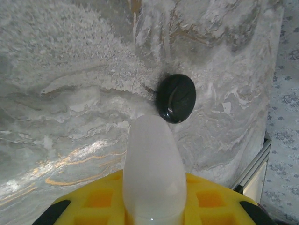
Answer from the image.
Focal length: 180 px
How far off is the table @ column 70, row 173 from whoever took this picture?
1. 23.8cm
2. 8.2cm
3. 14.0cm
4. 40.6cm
3. 14.0cm
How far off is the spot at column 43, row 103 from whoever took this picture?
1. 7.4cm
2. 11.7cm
2. 11.7cm
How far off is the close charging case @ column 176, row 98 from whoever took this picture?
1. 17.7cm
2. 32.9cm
1. 17.7cm
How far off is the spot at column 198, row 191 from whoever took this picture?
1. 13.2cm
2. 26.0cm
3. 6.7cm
3. 6.7cm
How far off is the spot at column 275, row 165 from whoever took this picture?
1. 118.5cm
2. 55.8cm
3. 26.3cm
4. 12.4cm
2. 55.8cm
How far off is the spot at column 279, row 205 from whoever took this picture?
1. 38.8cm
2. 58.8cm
2. 58.8cm
